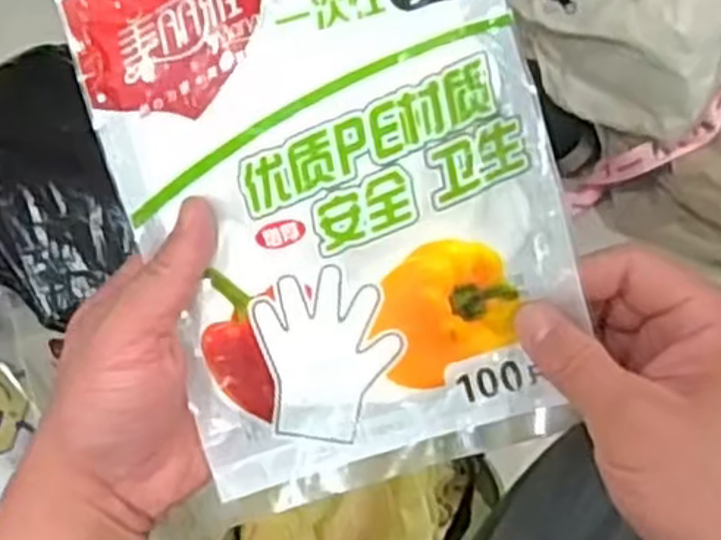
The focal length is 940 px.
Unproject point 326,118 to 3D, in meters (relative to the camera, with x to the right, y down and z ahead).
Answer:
(-0.012, -0.054, 0.337)

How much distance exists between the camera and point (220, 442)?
35.8 centimetres

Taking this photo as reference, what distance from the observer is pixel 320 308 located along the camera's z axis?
35.7 cm

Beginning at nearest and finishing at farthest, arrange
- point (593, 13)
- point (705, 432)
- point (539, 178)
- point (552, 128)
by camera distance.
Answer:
point (705, 432) < point (539, 178) < point (593, 13) < point (552, 128)

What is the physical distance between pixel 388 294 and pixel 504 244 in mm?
46

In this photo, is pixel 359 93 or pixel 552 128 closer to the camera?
pixel 359 93

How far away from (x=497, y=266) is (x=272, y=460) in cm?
11.3

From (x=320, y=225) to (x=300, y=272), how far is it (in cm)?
2.0

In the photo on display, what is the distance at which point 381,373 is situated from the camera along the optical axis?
363mm

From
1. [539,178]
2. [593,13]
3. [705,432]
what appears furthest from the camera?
[593,13]

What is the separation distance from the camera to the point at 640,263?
1.140 feet

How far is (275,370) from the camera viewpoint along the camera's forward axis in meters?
0.360

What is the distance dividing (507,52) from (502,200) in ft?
0.173

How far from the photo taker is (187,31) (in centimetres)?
33.0

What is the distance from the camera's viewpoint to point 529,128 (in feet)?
1.143

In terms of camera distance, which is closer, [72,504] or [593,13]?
[72,504]

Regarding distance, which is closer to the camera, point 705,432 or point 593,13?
point 705,432

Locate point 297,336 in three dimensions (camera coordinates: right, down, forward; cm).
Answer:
(-2.5, 2.6, 35.9)

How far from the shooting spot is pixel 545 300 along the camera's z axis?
14.00 inches

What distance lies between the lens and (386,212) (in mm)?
343

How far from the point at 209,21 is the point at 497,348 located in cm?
16.1

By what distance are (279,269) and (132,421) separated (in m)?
0.078

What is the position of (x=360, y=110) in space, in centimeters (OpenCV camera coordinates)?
(-0.1, -5.6, 33.7)
